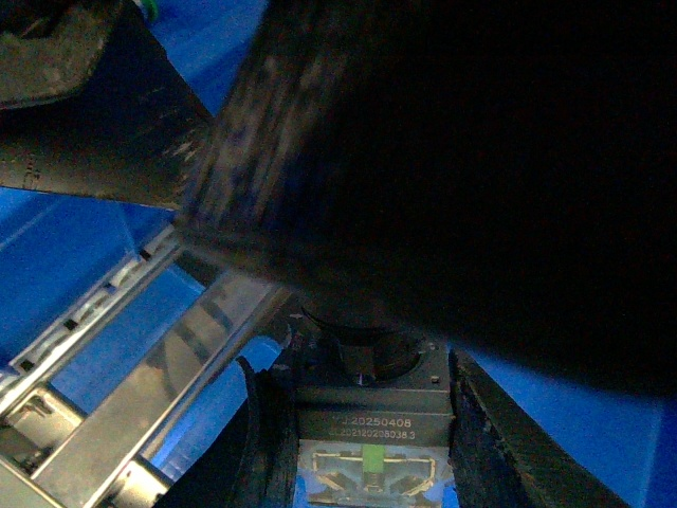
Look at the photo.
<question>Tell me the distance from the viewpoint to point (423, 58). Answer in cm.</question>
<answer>4.3 cm</answer>
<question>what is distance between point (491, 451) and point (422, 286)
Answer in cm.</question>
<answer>4.0 cm</answer>
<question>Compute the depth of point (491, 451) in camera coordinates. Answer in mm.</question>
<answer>69 mm</answer>
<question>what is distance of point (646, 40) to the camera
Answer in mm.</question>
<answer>40 mm</answer>
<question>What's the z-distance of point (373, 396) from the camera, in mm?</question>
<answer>81 mm</answer>
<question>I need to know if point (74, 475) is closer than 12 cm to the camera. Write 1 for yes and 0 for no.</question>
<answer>0</answer>
